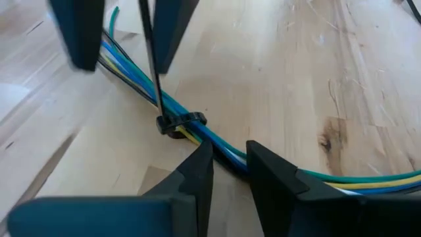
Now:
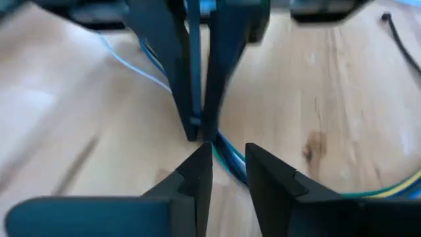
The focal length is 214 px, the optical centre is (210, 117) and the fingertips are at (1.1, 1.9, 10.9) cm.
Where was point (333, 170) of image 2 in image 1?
[357, 160]
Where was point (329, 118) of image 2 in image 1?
[347, 103]
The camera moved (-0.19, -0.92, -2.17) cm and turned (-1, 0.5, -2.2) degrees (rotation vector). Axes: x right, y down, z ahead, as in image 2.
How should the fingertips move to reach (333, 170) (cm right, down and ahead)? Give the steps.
Match in image 1: (357, 160)
Lens distortion: small
Without the rotation = (357, 160) rotated by (1, -0.5, 2.2) degrees = (352, 161)
Shift in x = 352 - 333 = 19 px
Pixels from centre = 352 - 210 = 142 px
Depth = (focal length * move right - pixels from centre * move ahead) / shift = (214 * (-0.19) - 142 * (-2.17)) / 19 = (-40.66 - (-308.14)) / 19 = 267.48 / 19 = 14.1 cm
Right of the camera = (x - centre x) * depth / focal length = (333 - 210) * 14.1 / 214 = 8.1 cm
Down from the camera = (y - centre y) * depth / focal length = (170 - 117) * 14.1 / 214 = 3.5 cm
Offset = (right, down, depth) - fingertips = (8.1, 3.5, 14.1) - (1.1, 1.9, 10.9) = (7.0, 1.6, 3.2) cm
Would the fingertips close on that exact spot? no
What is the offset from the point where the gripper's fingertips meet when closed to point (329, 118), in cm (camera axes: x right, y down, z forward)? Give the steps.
Match in image 1: (347, 103)
Lens distortion: small
Without the rotation = (347, 103) rotated by (1, -0.5, 2.2) degrees = (345, 105)
Shift in x = 345 - 329 = 16 px
Pixels from centre = 345 - 210 = 135 px
Depth = (focal length * move right - pixels from centre * move ahead) / shift = (214 * (-0.19) - 135 * (-2.17)) / 16 = (-40.66 - (-292.95)) / 16 = 252.29 / 16 = 15.8 cm
Right of the camera = (x - centre x) * depth / focal length = (329 - 210) * 15.8 / 214 = 8.8 cm
Down from the camera = (y - centre y) * depth / focal length = (118 - 117) * 15.8 / 214 = 0.1 cm
Offset = (right, down, depth) - fingertips = (8.8, 0.1, 15.8) - (1.1, 1.9, 10.9) = (7.7, -1.8, 4.9) cm
Would the fingertips close on that exact spot? no
